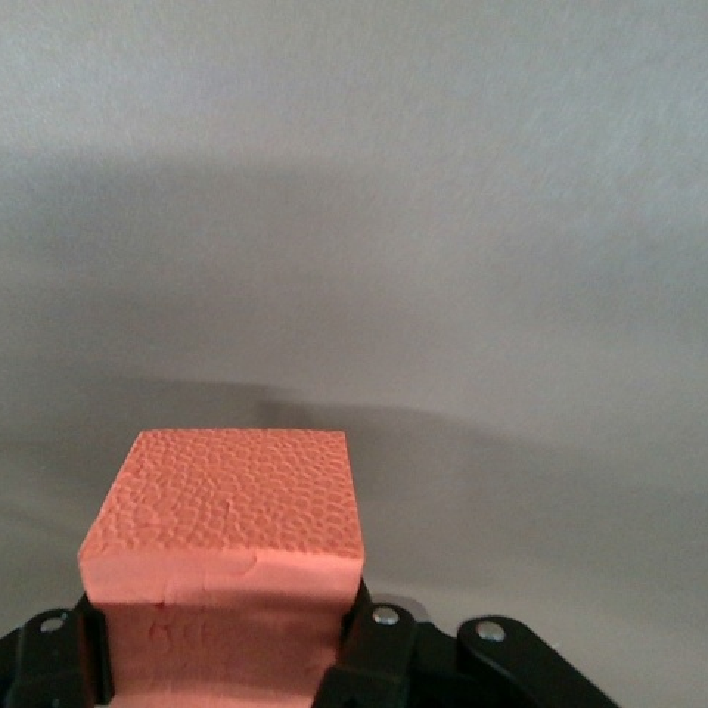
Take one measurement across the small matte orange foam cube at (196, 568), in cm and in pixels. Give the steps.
Physical size ≈ 5.6 cm
Endpoints: (80, 568), (360, 568)
Size in the image = 360 - 80 = 280 px
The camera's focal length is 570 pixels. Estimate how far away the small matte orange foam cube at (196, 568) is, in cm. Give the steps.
Distance = focal length * physical size / size in the image = 570 * 5.6 / 280 = 11.4 cm
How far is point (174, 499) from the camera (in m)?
0.131
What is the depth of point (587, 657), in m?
0.230
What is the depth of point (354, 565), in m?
0.114
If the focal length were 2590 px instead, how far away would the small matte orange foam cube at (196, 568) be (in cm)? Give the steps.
Distance = focal length * physical size / size in the image = 2590 * 5.6 / 280 = 51.8 cm
